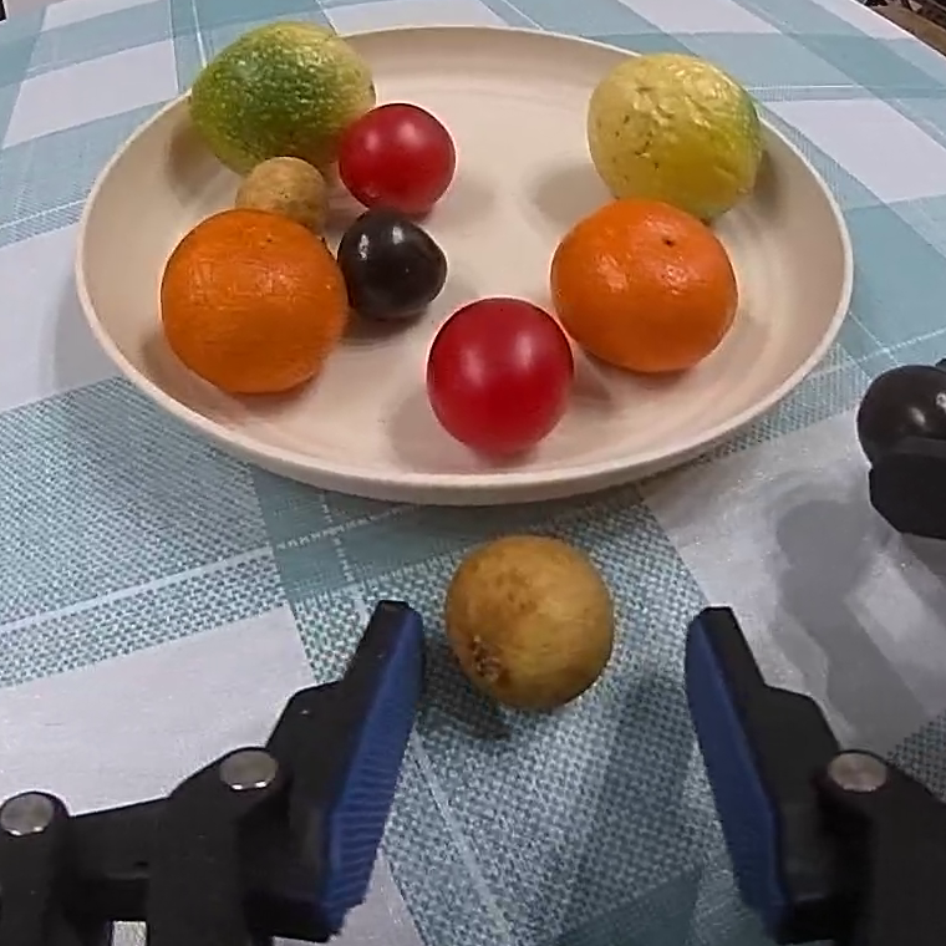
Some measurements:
The breadth of the small brown fruit @ (532,636) is about three centimetres.
